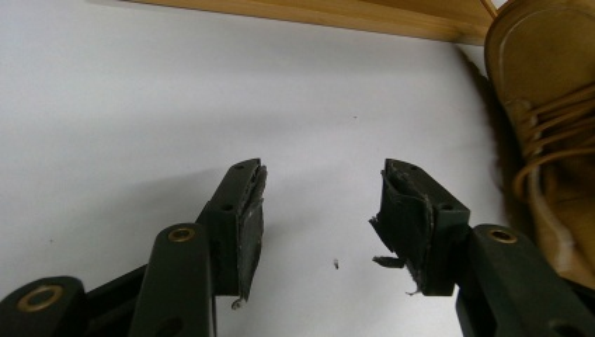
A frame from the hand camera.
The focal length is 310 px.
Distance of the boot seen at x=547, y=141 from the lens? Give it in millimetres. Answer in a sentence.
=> The boot seen at x=547, y=141 has a depth from the camera of 229 mm.
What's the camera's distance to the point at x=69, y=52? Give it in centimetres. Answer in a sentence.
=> The point at x=69, y=52 sits 13.0 cm from the camera.
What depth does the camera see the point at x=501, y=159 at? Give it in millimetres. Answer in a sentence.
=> The z-distance from the camera to the point at x=501, y=159 is 266 mm.
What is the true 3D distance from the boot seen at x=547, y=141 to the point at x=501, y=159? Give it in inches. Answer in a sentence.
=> distance from the boot seen at x=547, y=141 to the point at x=501, y=159 is roughly 1.6 in
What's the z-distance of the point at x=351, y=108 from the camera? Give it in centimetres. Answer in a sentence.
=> From where the picture was taken, the point at x=351, y=108 is about 20.1 cm away.
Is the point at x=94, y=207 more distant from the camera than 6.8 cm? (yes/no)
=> yes
